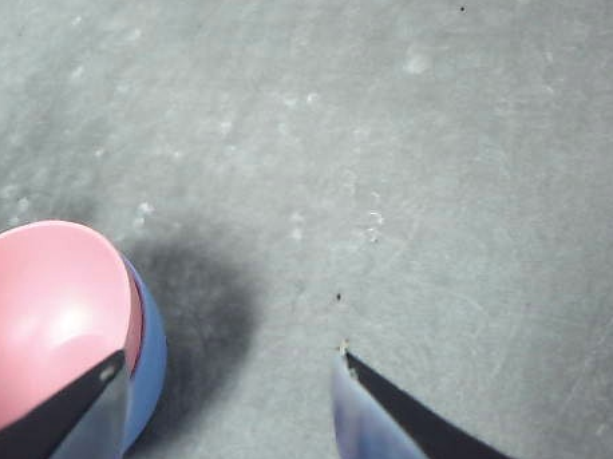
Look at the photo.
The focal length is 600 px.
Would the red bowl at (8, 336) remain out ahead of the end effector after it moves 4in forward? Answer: Yep
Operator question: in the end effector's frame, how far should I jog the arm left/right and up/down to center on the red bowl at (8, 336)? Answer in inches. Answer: 5.7in to the left, 4.8in down
